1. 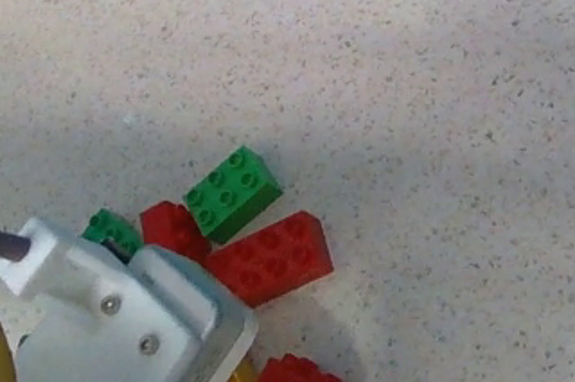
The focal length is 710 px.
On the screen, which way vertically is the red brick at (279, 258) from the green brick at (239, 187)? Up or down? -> Down.
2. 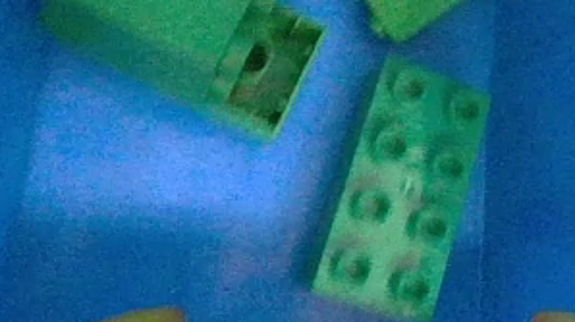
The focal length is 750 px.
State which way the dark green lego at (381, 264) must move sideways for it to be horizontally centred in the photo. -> Left.
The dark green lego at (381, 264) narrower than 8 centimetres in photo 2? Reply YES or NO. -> YES.
